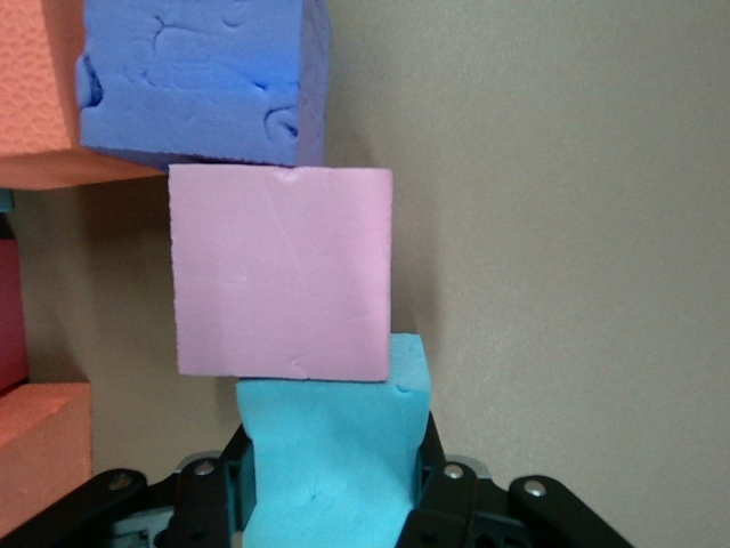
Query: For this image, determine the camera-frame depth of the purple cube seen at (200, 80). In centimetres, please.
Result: Maybe 11.1cm.
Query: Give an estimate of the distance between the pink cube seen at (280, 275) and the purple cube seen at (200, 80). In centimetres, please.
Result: Somewhere around 5.3cm.
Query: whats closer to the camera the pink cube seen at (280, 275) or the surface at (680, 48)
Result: The pink cube seen at (280, 275) is closer to the camera.
